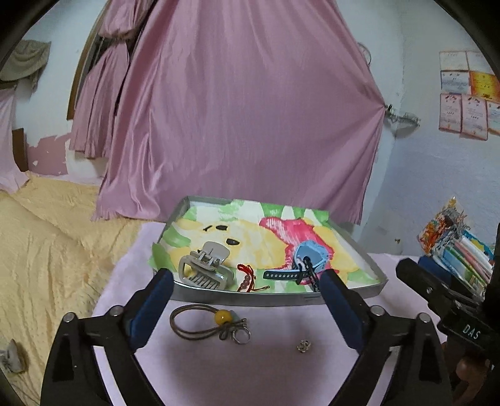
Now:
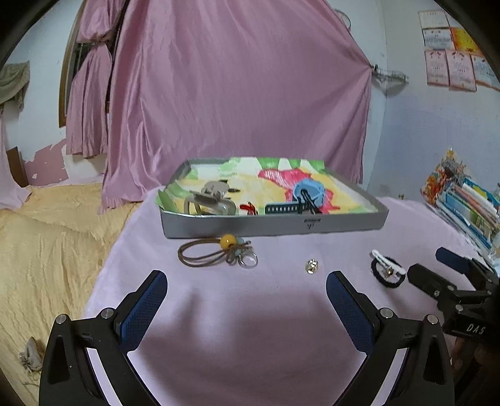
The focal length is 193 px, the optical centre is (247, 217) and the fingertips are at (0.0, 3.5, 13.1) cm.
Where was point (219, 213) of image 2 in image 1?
[216, 282]
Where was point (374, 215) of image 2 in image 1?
[373, 288]
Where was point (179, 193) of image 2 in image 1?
[174, 239]
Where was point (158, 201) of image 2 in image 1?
[151, 260]
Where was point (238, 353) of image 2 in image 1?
out of view
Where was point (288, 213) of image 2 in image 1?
[287, 282]
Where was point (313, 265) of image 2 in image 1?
[305, 345]
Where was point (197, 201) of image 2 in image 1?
[194, 266]
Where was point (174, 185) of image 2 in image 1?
[170, 230]
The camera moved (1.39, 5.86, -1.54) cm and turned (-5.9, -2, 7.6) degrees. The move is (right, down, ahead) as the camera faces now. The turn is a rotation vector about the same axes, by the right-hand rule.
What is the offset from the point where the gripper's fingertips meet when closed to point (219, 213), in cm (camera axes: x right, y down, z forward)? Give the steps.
Same point in image 1: (216, 282)
Lens distortion: too large to triangulate
Estimated depth: about 22.6 cm
Right of the camera = (x - centre x) * depth / focal length = (219 - 247) * 22.6 / 193 = -3.3 cm
Down from the camera = (y - centre y) * depth / focal length = (213 - 217) * 22.6 / 193 = -0.5 cm
Offset = (right, down, depth) - fingertips = (-3.3, -0.5, 22.6) - (0.0, 3.5, 13.1) = (-3.3, -4.0, 9.5) cm
Between the fingers? no
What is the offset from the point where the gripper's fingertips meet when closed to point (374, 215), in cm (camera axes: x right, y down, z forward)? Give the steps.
Same point in image 1: (373, 288)
Lens distortion: too large to triangulate
Estimated depth: about 25.1 cm
Right of the camera: about 19.7 cm
Down from the camera: about -0.3 cm
Offset = (right, down, depth) - fingertips = (19.7, -0.3, 25.1) - (0.0, 3.5, 13.1) = (19.7, -3.8, 12.0) cm
Between the fingers? no
